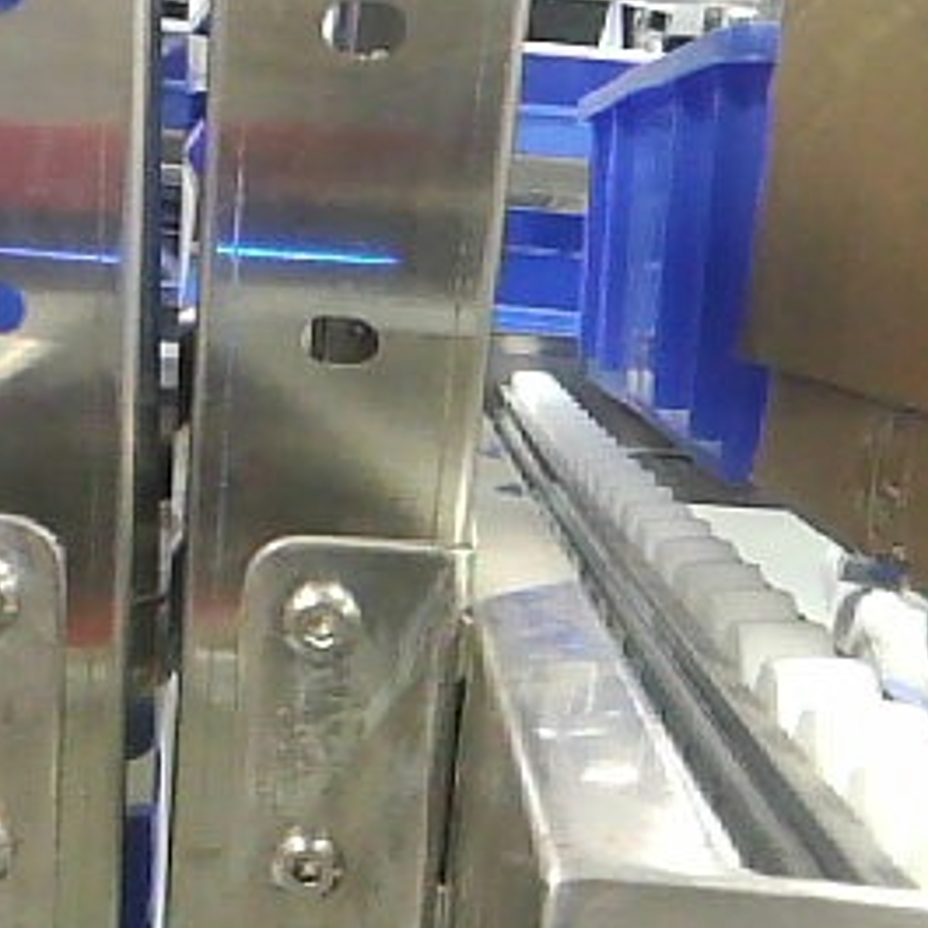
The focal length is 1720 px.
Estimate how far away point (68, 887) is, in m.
0.305
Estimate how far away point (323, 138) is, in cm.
26.3
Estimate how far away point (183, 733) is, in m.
0.293
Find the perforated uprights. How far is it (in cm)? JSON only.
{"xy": [341, 204], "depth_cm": 26.6}
